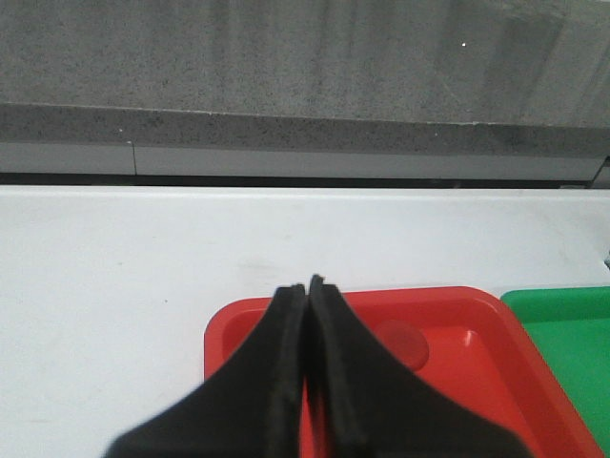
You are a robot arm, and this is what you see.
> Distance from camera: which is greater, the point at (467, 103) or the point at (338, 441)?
The point at (467, 103).
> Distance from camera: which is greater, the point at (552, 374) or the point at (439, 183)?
The point at (439, 183).
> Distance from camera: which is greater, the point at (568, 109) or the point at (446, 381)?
The point at (568, 109).
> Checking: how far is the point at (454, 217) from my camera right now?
55.6 centimeters.
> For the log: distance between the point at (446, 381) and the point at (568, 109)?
40.1 centimeters.
